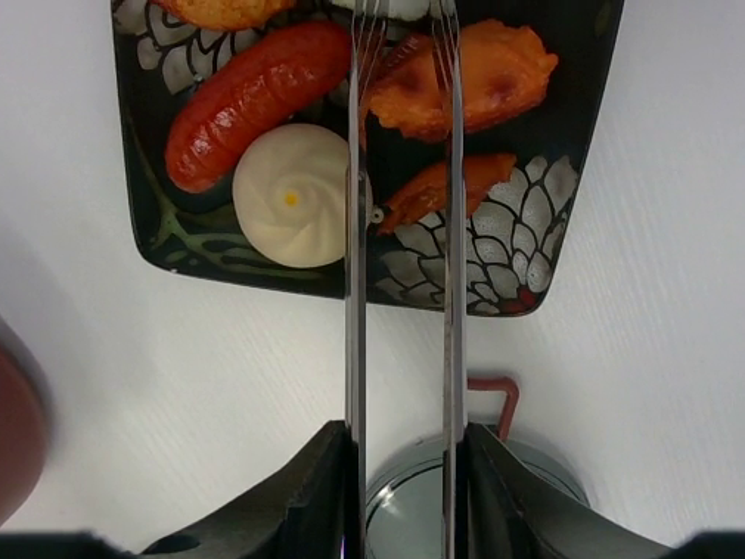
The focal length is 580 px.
Is the horizontal gap from the black flowered tray at 188,235 to the left edge bigger than half the image width?
no
Were the photo reflected across its vertical midline, where would the black flowered tray at 188,235 end up, right or left?
right
